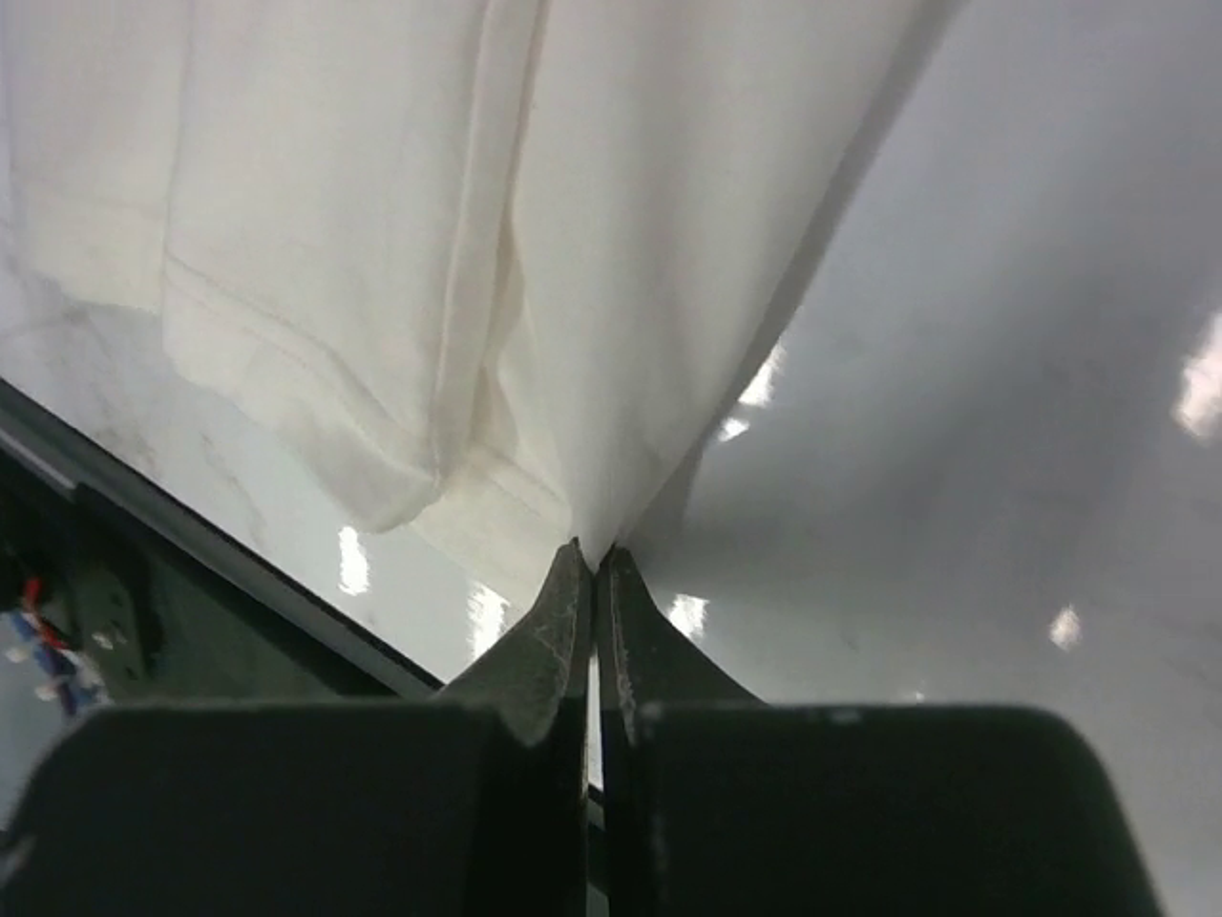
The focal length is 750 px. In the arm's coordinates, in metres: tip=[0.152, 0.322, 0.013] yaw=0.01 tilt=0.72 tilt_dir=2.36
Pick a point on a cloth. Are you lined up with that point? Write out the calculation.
Cloth: at (344, 191)
Going straight down, the gripper lands at: (611, 553)
Error right in the image ~ -0.052 m
Error up in the image ~ 0.070 m
Image right, in the arm's axes = (cos(yaw), sin(yaw)) = (cos(0.01), sin(0.01)) = (1.000, 0.010)
Image up, in the arm's axes = (-sin(yaw), cos(yaw)) = (-0.010, 1.000)
Move = error right * image right + error up * image up = -0.052 * (1.000, 0.010) + 0.070 * (-0.010, 1.000) = (-0.053, 0.069) m
New position = tip + move = (0.152, 0.322) + (-0.053, 0.069) = (0.099, 0.391) m
Distance to move = sqrt((-0.053)**2 + 0.069**2) = 0.087 m
Lined up (within 0.02 m)? 0.087 >= 0.02, so no
